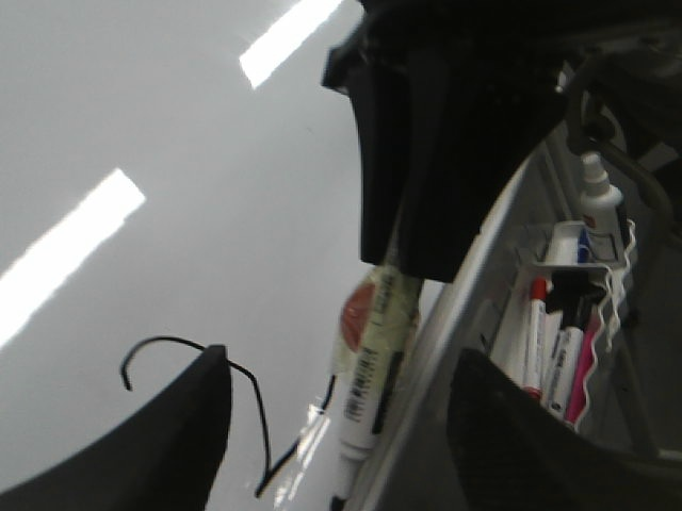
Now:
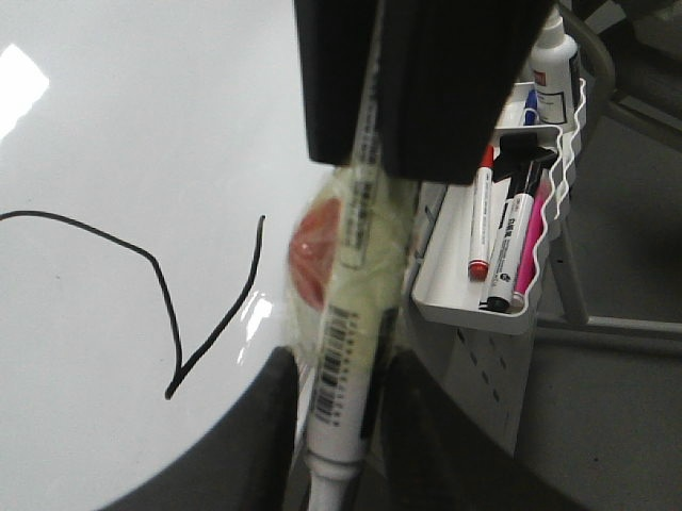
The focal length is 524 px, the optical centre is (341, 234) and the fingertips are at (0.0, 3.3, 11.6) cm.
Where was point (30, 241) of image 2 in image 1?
[166, 361]
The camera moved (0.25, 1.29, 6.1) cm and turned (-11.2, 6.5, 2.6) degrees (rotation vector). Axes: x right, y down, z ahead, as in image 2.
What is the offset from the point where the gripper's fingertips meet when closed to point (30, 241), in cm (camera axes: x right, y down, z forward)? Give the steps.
Match in image 1: (166, 361)
Lens distortion: small
Without the rotation = (166, 361) rotated by (11.2, -6.5, -2.6) degrees = (107, 269)
Parallax in x = 107 - 30 = 77 px
Pixels from centre = 107 - 341 = -234 px
Depth = (focal length * move right - pixels from centre * move ahead) / parallax = (524 * 0.25 - (-234) * 6.1) / 77 = (131 - (-1427.4)) / 77 = 1558.4 / 77 = 20.2 cm
Right of the camera ~ -11.8 cm
Down from the camera ~ 0.3 cm
Offset = (right, down, depth) - fingertips = (-11.8, 0.3, 20.2) - (0.0, 3.3, 11.6) = (-11.8, -3.0, 8.6) cm
Between the fingers? no
